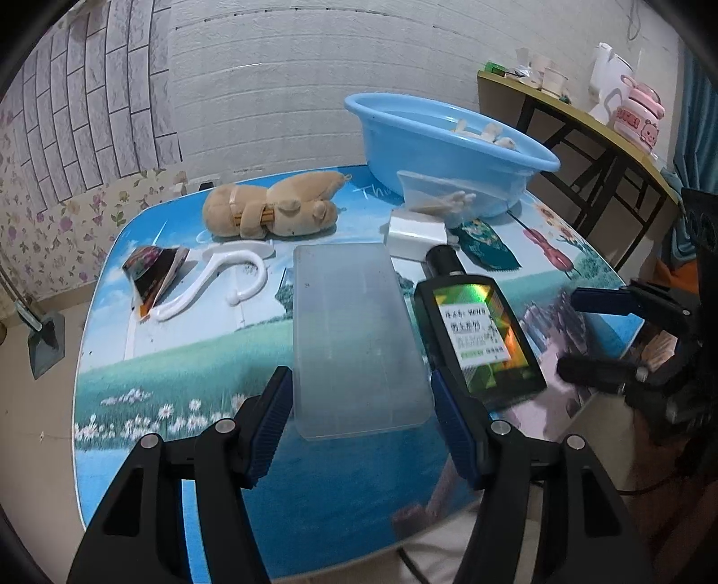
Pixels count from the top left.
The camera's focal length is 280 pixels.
Distance of the plush toy located at <274, 211> from the lens, in cm? Leave out the unit.
Answer: 18.9
Distance of the blue basin located at <449, 148> from the lens, in cm? Leave out the unit.
Answer: 18.7
Distance of the frosted translucent box located at <355, 333> from the lens, in cm? Leave out the unit.
Answer: 12.5
Distance of the shiny label located at <480, 333> from the lens, in cm? Leave out the unit.
Answer: 14.4
Distance of pixel <536, 236> from the lens, in cm? Leave out the unit.
Answer: 27.4
